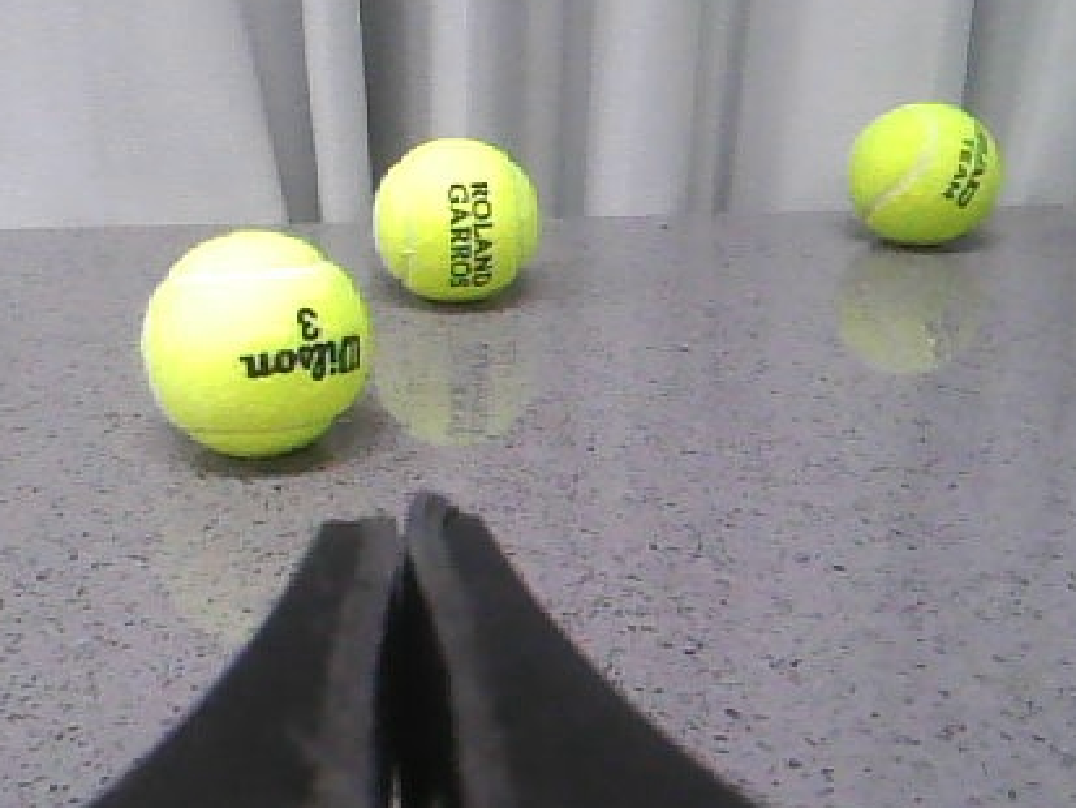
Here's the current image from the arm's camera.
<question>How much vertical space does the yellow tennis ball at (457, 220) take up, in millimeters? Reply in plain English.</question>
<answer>As it sits, the yellow tennis ball at (457, 220) is 61 mm tall.</answer>
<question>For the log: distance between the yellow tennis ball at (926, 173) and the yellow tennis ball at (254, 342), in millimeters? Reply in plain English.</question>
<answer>Straight-line distance, the yellow tennis ball at (926, 173) to the yellow tennis ball at (254, 342): 351 mm.</answer>
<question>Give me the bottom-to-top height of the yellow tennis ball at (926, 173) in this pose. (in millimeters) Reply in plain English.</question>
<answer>The yellow tennis ball at (926, 173) stands 58 mm high.</answer>
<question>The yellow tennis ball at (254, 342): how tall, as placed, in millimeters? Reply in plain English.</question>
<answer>As it sits, the yellow tennis ball at (254, 342) is 65 mm tall.</answer>
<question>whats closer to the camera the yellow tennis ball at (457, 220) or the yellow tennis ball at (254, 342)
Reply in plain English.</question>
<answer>Between the yellow tennis ball at (457, 220) and the yellow tennis ball at (254, 342), the one more in the foreground is the yellow tennis ball at (254, 342).</answer>
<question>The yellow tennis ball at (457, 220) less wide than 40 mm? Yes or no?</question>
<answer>No.</answer>
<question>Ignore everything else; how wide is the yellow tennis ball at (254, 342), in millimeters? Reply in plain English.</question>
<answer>In reality, the yellow tennis ball at (254, 342) is 66 mm wide.</answer>
